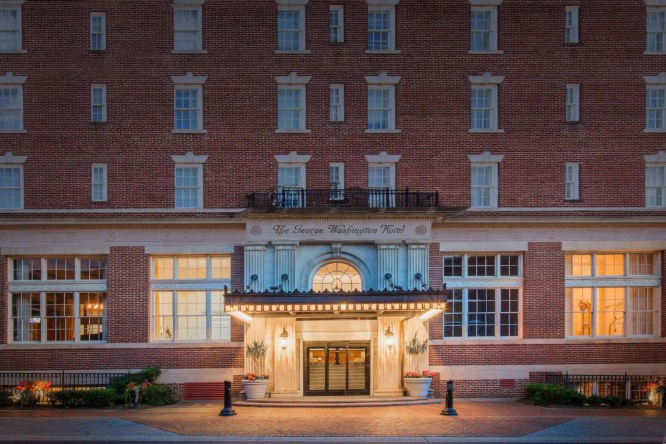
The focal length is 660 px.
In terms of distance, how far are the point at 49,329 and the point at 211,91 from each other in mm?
12056

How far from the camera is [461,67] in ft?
91.8

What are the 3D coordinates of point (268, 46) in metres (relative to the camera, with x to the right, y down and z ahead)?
(-2.68, -7.35, 27.77)

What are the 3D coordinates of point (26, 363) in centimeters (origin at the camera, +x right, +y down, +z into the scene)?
(-1254, 580, 2712)

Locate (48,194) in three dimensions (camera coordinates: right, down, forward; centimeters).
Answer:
(-1183, -114, 2756)

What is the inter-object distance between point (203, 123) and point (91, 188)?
536cm

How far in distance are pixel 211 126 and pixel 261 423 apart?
12.5m

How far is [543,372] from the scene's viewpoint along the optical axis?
27375mm

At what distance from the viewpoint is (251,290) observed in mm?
25969

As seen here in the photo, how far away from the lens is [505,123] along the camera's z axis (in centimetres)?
2797

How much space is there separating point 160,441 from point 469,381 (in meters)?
13.3

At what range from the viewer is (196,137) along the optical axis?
27719mm

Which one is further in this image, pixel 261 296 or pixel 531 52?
pixel 531 52

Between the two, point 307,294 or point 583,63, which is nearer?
point 307,294

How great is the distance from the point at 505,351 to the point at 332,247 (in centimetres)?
839

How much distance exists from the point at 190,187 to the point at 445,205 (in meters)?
10.7

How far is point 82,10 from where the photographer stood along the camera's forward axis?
27656 millimetres

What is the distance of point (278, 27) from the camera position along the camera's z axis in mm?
27906

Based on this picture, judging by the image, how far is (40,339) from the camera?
2772 centimetres

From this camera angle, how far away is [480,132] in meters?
27.9

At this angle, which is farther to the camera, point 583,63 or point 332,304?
point 583,63
